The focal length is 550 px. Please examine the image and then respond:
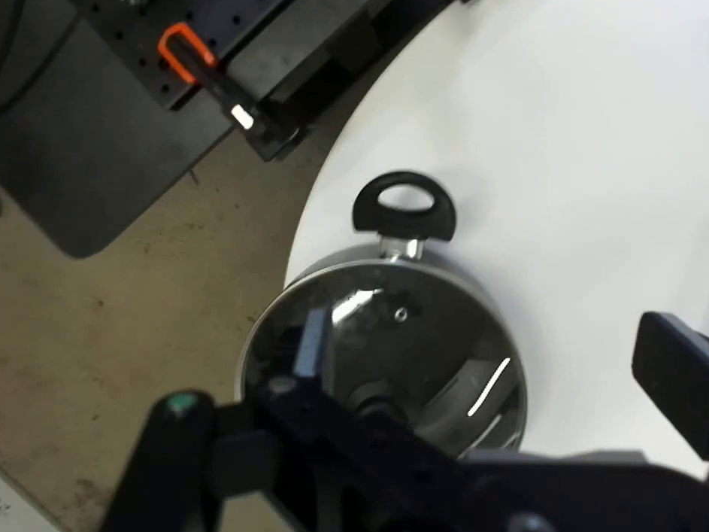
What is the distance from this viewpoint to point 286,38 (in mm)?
431

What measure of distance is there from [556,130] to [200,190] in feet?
3.40

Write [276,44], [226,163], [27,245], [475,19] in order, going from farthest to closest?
[27,245] > [226,163] > [475,19] > [276,44]

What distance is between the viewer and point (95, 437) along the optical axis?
1.62 m

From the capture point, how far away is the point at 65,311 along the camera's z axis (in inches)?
59.80

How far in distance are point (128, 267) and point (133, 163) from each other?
106.8 cm

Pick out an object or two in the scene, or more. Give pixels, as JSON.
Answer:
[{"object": "lid", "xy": [423, 334]}]

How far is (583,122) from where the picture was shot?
502 mm

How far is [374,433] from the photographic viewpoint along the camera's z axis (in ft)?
0.31

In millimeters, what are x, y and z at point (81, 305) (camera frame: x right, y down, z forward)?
(-726, 107, 1507)

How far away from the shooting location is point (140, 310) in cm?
148.3

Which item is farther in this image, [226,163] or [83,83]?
[226,163]

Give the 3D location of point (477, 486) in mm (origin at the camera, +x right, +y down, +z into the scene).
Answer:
(18, 32, 80)

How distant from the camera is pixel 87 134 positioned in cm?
46.8

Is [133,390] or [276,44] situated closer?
[276,44]

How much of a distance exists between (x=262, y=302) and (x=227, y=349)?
0.17m

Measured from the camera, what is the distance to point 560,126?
1.658 ft

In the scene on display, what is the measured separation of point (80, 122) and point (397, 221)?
0.899 feet
